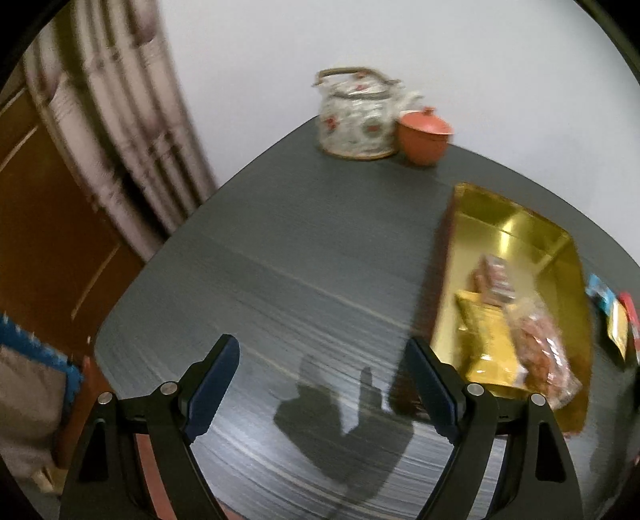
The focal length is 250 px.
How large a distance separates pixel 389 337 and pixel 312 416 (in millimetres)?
91

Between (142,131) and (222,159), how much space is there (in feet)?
1.049

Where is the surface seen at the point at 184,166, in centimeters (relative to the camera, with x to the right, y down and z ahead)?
(-50.0, -37.9, 75.6)

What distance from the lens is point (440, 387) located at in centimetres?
7.1

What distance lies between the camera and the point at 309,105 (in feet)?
1.558

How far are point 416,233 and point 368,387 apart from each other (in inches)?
6.78

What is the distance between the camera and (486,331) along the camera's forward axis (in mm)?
164

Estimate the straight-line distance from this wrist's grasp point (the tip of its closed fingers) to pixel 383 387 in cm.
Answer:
8.7

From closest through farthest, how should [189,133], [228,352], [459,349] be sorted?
[228,352] → [459,349] → [189,133]

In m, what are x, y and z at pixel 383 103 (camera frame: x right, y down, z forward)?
(0.091, -0.239, 0.290)

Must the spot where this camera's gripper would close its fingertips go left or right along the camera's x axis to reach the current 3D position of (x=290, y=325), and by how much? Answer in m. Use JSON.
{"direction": "left", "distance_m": 0.026}

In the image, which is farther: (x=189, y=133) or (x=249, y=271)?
(x=189, y=133)

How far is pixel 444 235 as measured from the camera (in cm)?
24.9

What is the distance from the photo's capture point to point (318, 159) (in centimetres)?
35.7

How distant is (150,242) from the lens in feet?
2.464

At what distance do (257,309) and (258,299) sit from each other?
11 mm

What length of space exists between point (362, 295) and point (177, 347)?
0.183 metres

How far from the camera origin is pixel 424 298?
21.5 centimetres

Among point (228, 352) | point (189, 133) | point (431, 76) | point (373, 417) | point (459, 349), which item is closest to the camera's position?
point (228, 352)

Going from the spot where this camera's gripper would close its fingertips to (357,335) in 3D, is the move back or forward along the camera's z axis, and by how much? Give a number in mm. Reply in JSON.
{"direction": "forward", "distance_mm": 70}

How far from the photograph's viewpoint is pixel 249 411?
0.168 m

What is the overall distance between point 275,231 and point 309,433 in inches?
8.15

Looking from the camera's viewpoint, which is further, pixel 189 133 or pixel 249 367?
pixel 189 133

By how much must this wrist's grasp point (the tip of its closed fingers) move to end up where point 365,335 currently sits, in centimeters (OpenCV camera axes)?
(3.7, 2.0, 7.0)

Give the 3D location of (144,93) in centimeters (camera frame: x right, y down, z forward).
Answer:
(-54.9, -55.1, 47.0)

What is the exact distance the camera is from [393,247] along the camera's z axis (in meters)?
0.251

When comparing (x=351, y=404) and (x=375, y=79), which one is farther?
(x=375, y=79)
